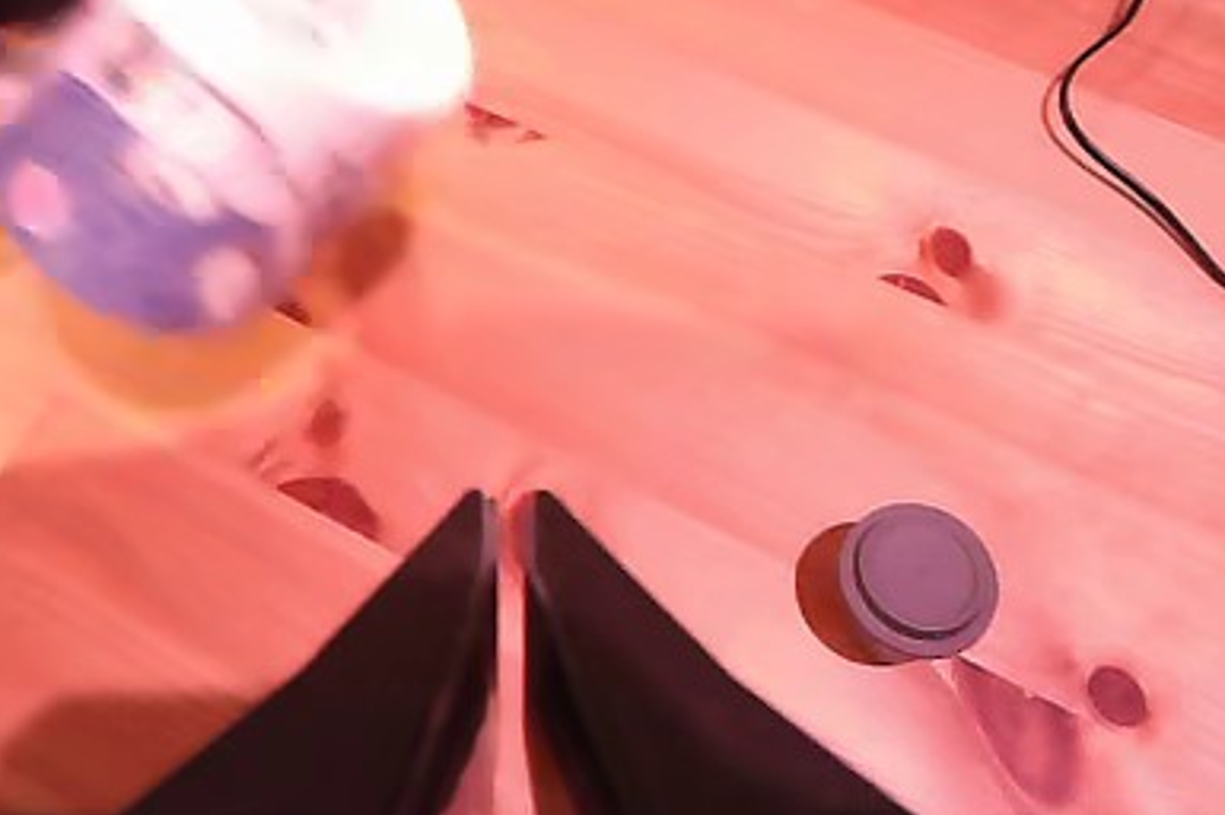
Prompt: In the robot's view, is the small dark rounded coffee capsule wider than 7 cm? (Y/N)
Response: N

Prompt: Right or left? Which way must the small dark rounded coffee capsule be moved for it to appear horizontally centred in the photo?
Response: left

